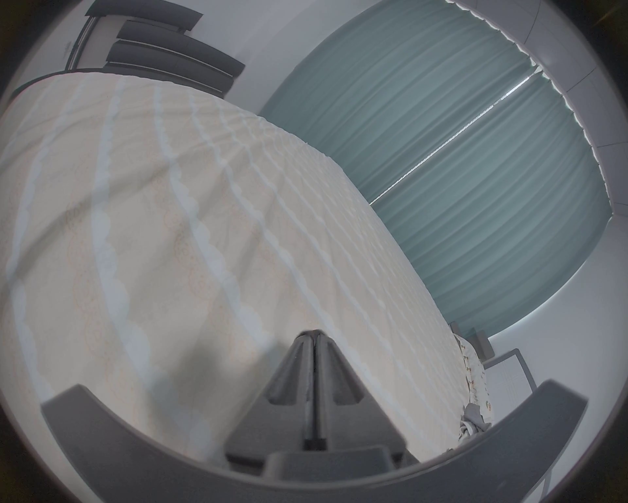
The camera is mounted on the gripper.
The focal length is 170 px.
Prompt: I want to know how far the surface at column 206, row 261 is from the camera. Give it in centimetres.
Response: I'd estimate 12.2 cm.

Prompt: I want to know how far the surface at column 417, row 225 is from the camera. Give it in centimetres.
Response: I'd estimate 121.2 cm.

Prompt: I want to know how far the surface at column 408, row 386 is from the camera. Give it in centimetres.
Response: I'd estimate 21.7 cm.

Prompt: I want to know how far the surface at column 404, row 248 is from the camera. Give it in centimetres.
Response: I'd estimate 130.6 cm.

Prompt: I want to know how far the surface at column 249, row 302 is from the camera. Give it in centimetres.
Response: I'd estimate 13.1 cm.

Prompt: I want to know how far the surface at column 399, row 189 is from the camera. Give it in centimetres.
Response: I'd estimate 121.4 cm.

